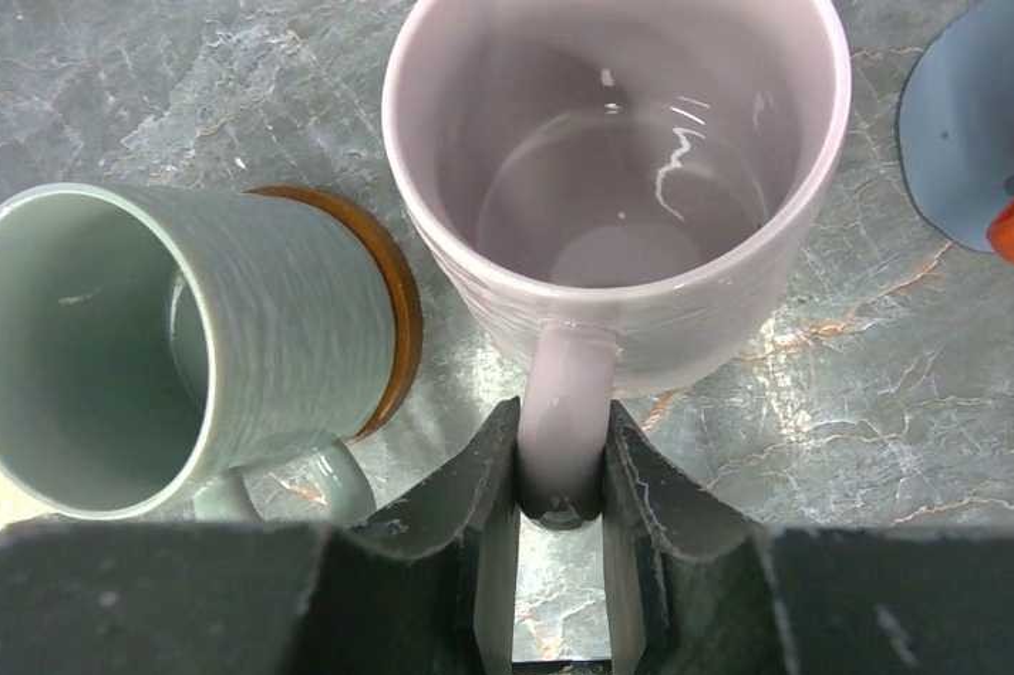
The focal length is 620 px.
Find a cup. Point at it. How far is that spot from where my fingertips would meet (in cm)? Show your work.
Where the fingertips would meet: at (560, 412), depth ≈ 15.0 cm
Cup: at (165, 330), depth ≈ 24.1 cm
Ahead = object depth - fingertip depth = 24.1 - 15.0 = 9.1 cm
Right of the fingertips ≈ -15.7 cm
Down from the fingertips ≈ -2.2 cm
Straight-line distance = √(ahead² + right² + down²) = √(9.1² + (-15.7)² + (-2.2)²) = 18.3 cm
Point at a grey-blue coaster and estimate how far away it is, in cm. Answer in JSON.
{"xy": [966, 88], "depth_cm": 19.0}
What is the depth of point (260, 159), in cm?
25.1
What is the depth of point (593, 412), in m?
0.116
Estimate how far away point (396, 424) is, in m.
0.251
